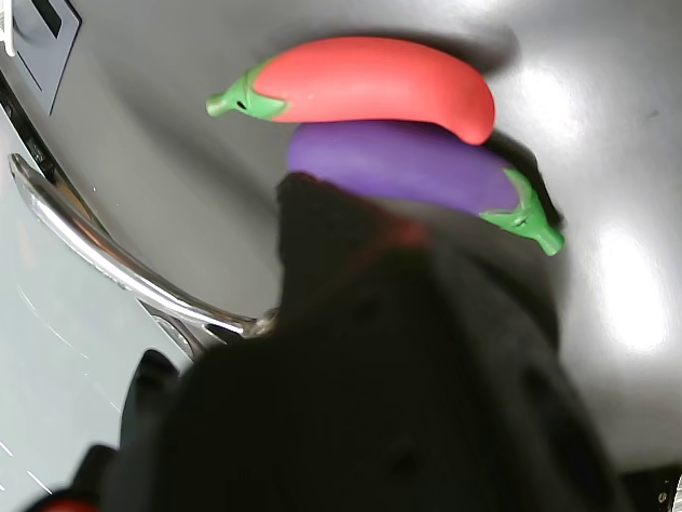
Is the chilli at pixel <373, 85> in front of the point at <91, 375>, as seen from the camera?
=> Yes.
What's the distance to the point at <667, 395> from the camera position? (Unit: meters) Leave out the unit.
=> 0.235
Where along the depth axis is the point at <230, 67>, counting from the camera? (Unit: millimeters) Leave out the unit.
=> 253
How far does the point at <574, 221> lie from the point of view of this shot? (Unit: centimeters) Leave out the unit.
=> 20.8
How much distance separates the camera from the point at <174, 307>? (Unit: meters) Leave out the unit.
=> 0.259
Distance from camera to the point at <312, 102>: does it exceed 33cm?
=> No.
